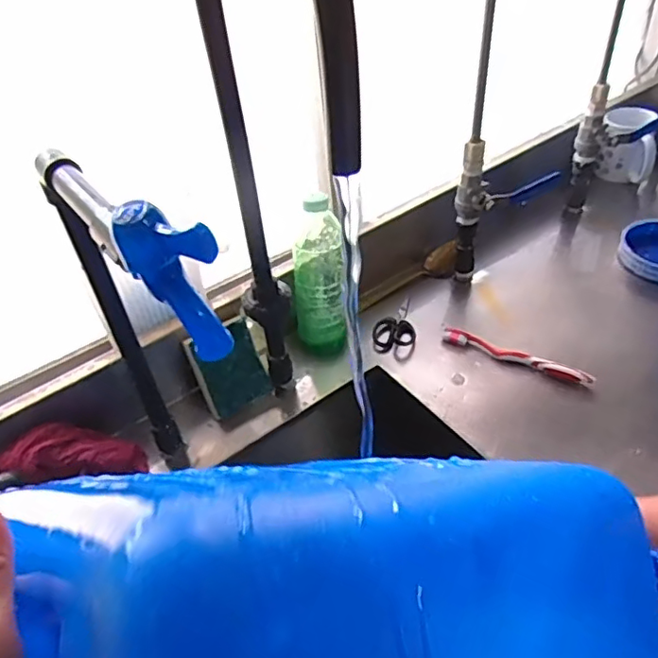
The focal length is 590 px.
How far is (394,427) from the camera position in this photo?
65.7cm

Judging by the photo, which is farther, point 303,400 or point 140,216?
point 303,400

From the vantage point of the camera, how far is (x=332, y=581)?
0.211m

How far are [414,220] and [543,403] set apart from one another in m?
0.309

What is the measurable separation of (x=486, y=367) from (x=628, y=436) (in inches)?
6.69

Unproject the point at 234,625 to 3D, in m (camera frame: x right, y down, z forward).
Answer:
(-0.030, 0.095, 0.188)

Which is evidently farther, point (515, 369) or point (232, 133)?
point (515, 369)

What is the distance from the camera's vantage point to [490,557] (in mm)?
274

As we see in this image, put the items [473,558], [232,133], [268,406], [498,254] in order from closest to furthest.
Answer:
[473,558] → [232,133] → [268,406] → [498,254]

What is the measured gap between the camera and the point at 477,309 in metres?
0.811

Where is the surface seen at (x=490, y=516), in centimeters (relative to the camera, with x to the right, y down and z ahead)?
(7.8, 9.1, 28.5)

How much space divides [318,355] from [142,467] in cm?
25.8

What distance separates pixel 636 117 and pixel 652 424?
552 millimetres

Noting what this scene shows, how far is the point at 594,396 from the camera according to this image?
0.673 metres

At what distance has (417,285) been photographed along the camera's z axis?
0.841 metres

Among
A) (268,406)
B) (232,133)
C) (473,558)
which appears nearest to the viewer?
(473,558)

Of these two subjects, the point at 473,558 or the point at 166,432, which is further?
the point at 166,432

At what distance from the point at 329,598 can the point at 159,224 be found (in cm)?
18.2

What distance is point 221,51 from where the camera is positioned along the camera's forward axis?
1.478 feet

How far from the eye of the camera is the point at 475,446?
63.7cm

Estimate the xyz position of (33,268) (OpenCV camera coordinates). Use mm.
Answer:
(-358, -73, 711)

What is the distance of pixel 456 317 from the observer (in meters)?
0.813

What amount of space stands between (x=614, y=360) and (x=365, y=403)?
38.5 centimetres
